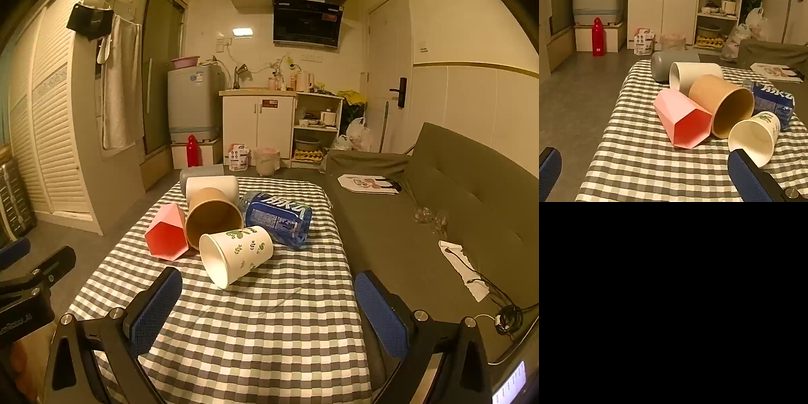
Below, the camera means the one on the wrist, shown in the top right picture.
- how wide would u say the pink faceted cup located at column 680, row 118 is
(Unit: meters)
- Close to 0.058 m.
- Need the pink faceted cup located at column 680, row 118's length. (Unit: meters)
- Roughly 0.100 m.
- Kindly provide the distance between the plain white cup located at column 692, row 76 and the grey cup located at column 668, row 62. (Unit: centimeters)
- roughly 7.8 cm
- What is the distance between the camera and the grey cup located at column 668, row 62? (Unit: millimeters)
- The camera is 430 mm from the grey cup located at column 668, row 62.
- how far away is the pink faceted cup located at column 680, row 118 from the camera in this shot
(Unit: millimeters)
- 256 mm, roughly.
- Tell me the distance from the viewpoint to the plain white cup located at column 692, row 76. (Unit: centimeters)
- 37.2 cm or so.
